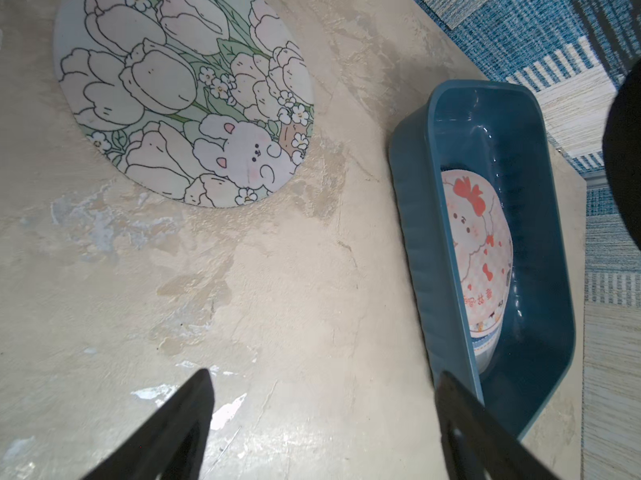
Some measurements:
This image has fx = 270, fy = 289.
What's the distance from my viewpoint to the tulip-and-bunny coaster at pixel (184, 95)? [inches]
7.6
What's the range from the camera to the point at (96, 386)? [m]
0.167
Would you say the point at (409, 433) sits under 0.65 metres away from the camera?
Yes.
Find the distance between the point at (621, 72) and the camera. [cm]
38.8
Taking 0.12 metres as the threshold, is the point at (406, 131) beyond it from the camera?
Yes.
